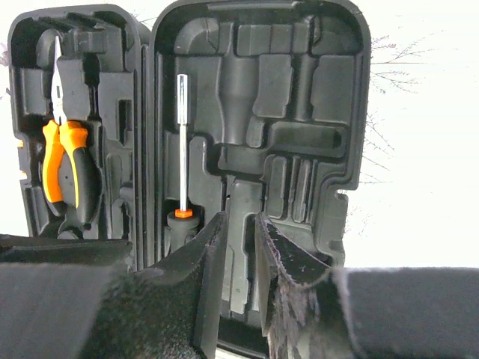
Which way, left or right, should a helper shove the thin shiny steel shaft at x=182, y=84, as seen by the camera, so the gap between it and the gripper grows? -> left
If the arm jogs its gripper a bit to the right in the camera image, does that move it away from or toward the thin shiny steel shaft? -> away from
